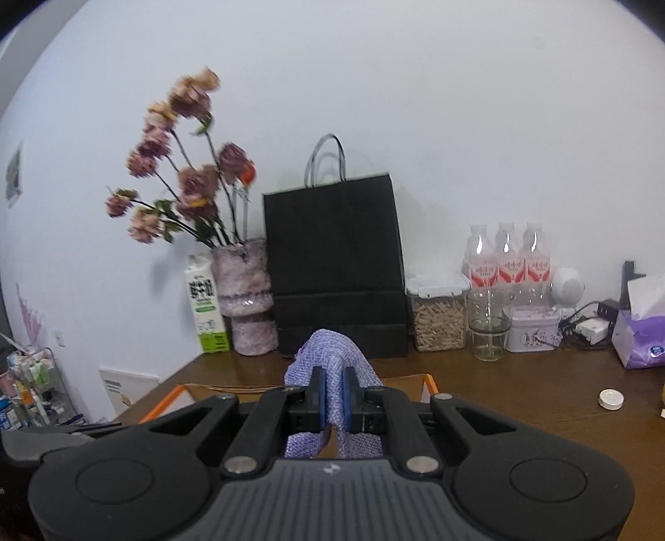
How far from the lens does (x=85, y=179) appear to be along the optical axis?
0.81m

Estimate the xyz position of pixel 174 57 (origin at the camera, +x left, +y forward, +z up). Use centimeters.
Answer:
(46.7, 60.6, 71.5)

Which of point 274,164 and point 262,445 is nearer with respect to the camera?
point 262,445

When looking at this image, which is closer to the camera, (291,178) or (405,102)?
(405,102)

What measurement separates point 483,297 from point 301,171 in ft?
1.48

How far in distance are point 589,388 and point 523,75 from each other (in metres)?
0.63

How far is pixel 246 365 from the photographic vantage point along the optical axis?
0.61 metres

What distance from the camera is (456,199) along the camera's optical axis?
0.57 m

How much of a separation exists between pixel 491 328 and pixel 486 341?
0.03 metres

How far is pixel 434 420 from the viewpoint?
0.08m

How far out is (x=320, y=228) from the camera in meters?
0.55

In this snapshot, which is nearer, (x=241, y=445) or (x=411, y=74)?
(x=241, y=445)

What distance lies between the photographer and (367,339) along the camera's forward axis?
57.1 cm

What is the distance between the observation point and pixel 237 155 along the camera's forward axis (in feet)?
1.56

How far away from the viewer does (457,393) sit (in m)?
0.41

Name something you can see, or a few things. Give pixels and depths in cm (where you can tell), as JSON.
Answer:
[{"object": "black paper bag", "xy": [337, 266], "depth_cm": 55.7}, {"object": "tin", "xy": [534, 331], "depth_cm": 47.0}, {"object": "tissue box", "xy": [642, 333]}, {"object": "milk carton", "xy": [207, 308], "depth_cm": 67.1}, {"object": "glass", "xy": [488, 325]}, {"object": "white cap", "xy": [611, 399]}]

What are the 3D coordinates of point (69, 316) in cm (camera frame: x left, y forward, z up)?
(121.4, 103.3, -7.0)

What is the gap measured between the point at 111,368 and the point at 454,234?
1307 mm
